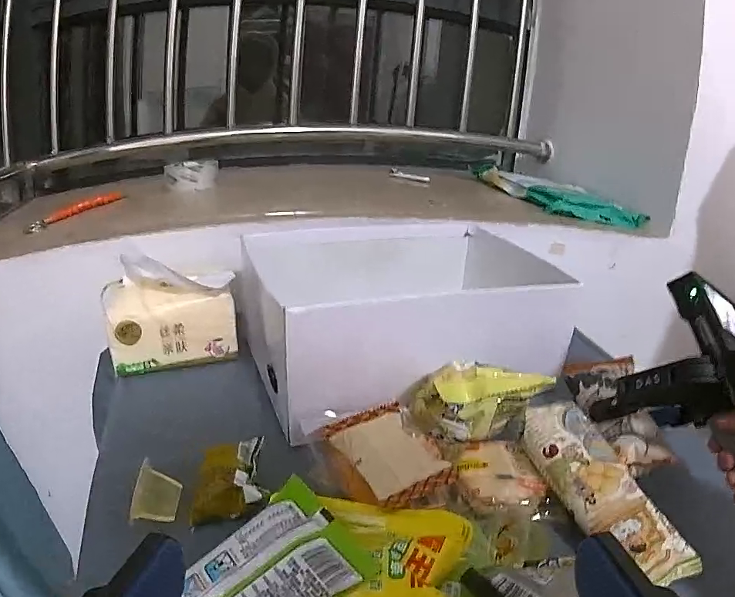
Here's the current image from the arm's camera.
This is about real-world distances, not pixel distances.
<question>How far are pixel column 430, row 46 and pixel column 138, row 457 from each other?</question>
<answer>40.4in</answer>
<question>Tell me the distance from the camera to pixel column 509, row 139.</question>
<answer>42.6in</answer>
<question>Which one is less deep in the scene, pixel column 317, row 157 or pixel column 527, row 268?</question>
<answer>pixel column 527, row 268</answer>
<question>What distance is pixel column 430, row 46 from the camera at?</question>
<answer>39.1in</answer>
